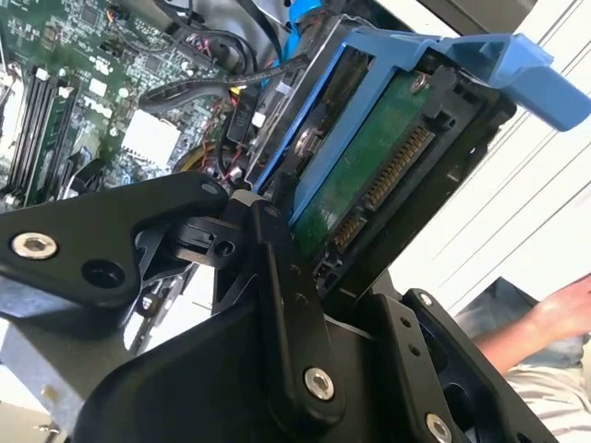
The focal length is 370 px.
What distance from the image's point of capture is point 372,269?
106 mm

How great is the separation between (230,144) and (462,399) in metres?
0.260

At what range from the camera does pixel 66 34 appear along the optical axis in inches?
12.34

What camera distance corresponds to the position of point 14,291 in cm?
6.0

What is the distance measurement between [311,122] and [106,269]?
11.4 cm

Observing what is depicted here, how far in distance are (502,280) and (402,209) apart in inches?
26.31

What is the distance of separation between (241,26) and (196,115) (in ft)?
0.295

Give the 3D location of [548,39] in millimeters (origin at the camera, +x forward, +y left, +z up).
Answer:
(322, -227, 161)

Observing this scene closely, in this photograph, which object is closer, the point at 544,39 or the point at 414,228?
the point at 414,228

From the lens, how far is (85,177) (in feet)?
1.059

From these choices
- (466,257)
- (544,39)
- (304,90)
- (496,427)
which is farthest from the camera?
(466,257)

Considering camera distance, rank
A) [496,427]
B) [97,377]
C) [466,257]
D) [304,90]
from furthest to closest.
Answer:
1. [466,257]
2. [304,90]
3. [496,427]
4. [97,377]

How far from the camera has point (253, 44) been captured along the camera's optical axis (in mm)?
327

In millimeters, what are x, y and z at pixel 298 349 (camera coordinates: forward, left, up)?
(70, -1, -25)

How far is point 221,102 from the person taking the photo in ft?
1.122

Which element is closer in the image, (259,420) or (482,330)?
(259,420)

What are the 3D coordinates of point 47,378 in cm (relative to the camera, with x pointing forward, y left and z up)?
(6.1, 4.2, -2.7)

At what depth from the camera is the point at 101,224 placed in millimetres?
77

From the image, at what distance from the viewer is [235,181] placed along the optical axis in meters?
0.314

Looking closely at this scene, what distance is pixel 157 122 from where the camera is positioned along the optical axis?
34.7 centimetres

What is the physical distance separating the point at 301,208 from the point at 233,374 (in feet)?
0.234

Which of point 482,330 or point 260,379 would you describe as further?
point 482,330

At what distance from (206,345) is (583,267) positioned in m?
0.708
